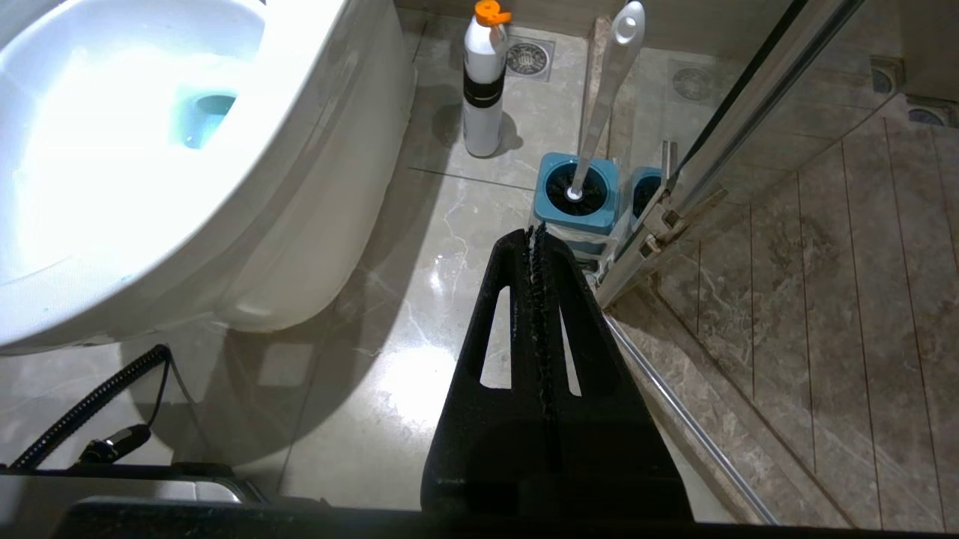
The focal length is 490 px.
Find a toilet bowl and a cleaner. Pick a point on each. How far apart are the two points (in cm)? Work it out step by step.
Toilet bowl: pixel (204, 114), depth ≈ 59.2 cm
Cleaner: pixel (484, 57), depth ≈ 63.4 cm
Offset in the image plane ≈ 35.4 cm
Depth offset = 63.4 − 59.2 = 4.2 cm
Straight-line distance = √(offset in the image plane² + depth offset²) = √(35.4² + 4.2²) = 35.6 cm
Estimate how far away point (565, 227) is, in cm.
60.6
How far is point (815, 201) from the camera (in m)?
0.788
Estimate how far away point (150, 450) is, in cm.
64.3
